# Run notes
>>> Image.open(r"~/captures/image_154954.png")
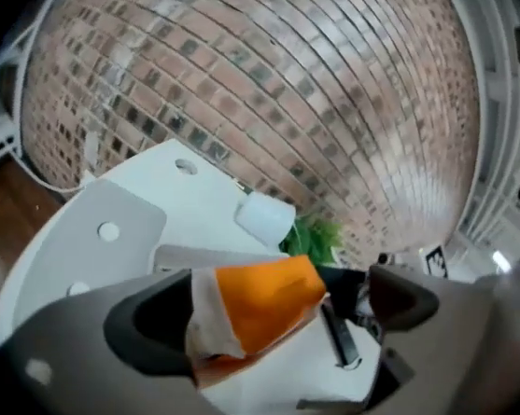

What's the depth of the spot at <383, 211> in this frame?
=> ~21.8 inches.
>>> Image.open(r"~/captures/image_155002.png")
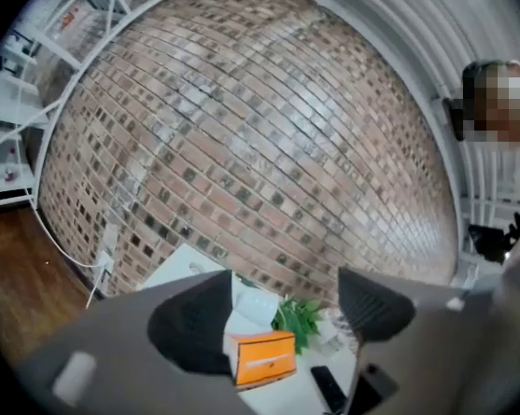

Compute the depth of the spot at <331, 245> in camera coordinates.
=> ~22.1 inches.
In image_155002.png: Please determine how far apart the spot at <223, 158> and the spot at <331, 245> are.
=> ~22.3 inches.
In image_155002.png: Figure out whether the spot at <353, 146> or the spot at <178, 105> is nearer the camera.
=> The spot at <178, 105>.
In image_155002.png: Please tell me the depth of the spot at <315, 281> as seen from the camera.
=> ~22.8 inches.
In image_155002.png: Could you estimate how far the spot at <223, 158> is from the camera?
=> ~18.9 inches.
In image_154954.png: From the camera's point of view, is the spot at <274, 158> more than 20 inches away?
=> No.
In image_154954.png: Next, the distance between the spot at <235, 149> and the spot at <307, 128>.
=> ~8.6 inches.
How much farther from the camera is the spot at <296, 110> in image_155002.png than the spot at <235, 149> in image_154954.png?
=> 3.3 inches.
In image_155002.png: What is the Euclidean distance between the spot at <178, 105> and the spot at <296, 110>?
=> ~17.9 inches.
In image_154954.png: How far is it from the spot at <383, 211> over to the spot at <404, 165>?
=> ~10.0 inches.
